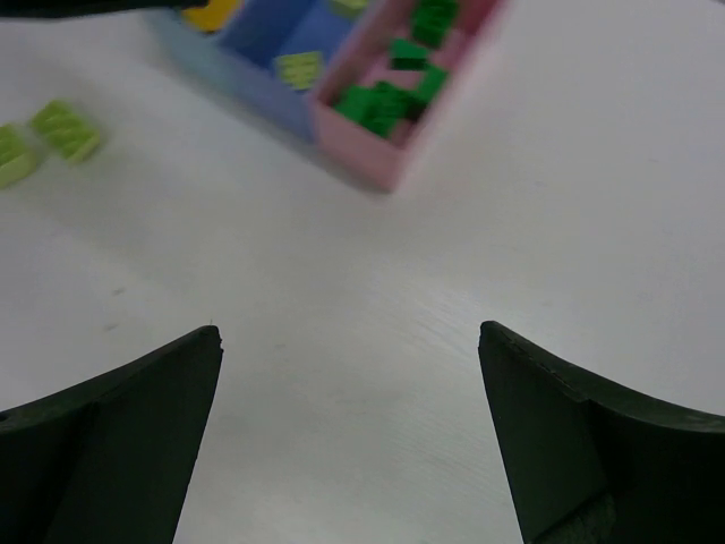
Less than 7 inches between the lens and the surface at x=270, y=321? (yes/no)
No
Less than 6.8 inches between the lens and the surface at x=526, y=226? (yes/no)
No
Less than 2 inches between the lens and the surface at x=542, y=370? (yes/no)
No
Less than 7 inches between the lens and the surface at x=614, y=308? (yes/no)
No
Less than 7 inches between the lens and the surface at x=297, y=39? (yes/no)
No
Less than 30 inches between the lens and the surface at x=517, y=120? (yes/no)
Yes
